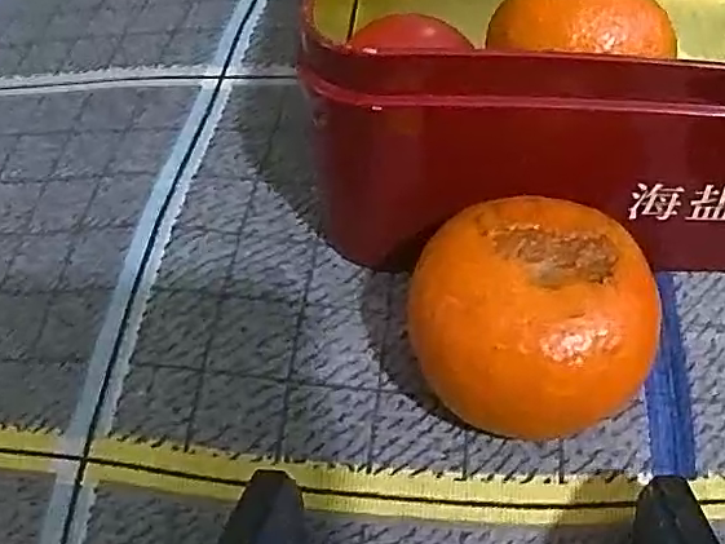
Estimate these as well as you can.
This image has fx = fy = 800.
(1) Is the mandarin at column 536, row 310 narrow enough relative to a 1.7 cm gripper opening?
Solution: no
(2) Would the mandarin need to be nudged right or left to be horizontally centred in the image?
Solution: left
